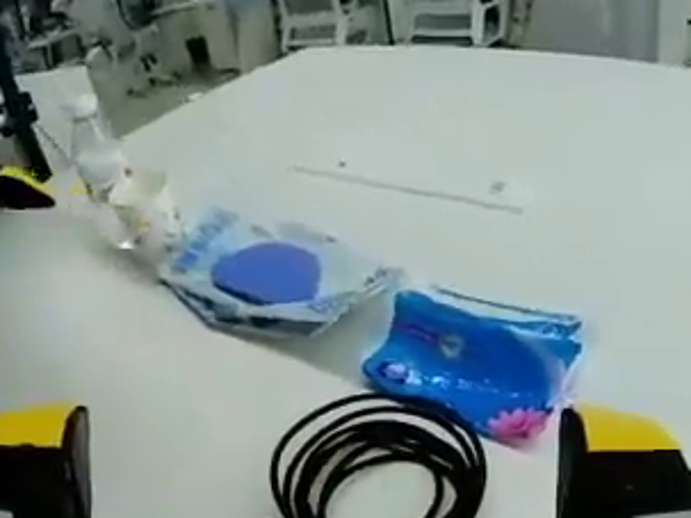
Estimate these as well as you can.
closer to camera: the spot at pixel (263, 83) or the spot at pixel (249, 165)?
The spot at pixel (249, 165).
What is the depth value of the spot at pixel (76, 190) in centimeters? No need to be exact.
68 centimeters.
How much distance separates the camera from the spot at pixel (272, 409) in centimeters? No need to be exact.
31 centimeters.
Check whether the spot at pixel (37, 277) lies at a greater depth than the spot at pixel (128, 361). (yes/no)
Yes.
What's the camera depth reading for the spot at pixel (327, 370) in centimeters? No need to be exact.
34 centimeters.
